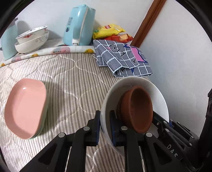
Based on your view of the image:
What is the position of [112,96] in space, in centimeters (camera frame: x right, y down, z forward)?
(1.1, 0.5, 10.6)

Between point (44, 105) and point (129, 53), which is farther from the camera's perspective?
point (129, 53)

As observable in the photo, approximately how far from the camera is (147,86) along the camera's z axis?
0.423 feet

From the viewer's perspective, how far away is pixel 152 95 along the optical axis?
0.439 ft

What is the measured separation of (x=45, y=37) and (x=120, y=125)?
1.386 ft

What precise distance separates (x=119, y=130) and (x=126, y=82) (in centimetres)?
6.9

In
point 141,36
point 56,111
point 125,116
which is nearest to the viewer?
point 125,116

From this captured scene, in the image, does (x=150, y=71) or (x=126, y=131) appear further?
(x=150, y=71)

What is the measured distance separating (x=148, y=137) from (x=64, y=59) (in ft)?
1.102

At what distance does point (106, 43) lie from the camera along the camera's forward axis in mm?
305

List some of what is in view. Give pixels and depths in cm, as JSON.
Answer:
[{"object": "striped table", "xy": [68, 79], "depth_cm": 23.3}, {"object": "white bowl", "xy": [156, 92], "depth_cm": 12.8}, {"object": "blue kettle", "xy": [79, 26], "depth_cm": 20.4}, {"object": "brown clay bowl", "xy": [137, 110], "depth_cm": 13.0}]

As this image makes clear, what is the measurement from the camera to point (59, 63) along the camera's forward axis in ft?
0.831

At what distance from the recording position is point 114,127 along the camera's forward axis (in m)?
0.079

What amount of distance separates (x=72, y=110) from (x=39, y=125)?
0.304 feet

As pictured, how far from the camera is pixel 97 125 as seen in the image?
0.080m

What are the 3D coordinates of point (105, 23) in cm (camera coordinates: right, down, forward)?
(0.4, -42.8, 37.2)

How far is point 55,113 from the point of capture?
16.9 centimetres

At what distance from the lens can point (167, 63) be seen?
0.350 meters
